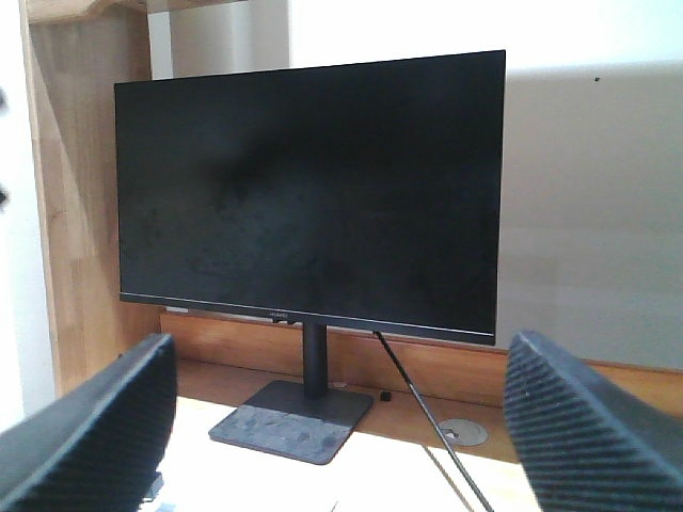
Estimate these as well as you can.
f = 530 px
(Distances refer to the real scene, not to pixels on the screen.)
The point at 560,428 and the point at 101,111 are 864 millimeters apart.
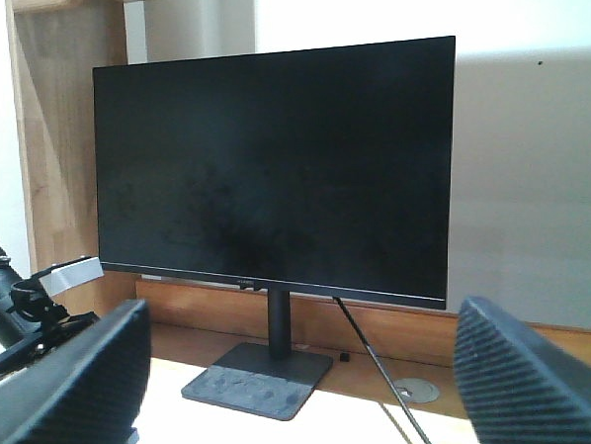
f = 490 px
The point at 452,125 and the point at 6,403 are 566 millimeters apart.
